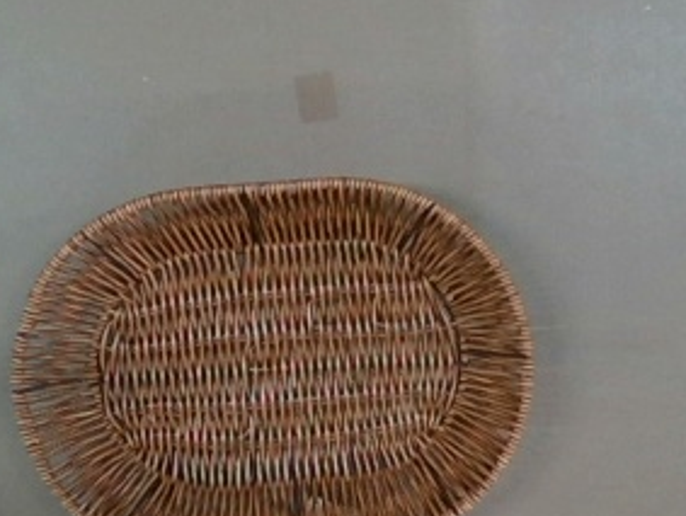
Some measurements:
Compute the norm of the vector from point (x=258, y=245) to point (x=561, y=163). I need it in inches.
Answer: 7.5 inches
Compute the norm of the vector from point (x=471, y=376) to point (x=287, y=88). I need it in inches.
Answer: 8.1 inches
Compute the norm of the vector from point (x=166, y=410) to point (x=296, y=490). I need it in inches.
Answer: 3.7 inches
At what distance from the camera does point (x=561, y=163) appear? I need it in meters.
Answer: 0.570 meters
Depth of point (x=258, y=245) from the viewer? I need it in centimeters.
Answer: 57.0 centimeters
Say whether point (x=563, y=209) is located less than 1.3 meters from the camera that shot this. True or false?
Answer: true
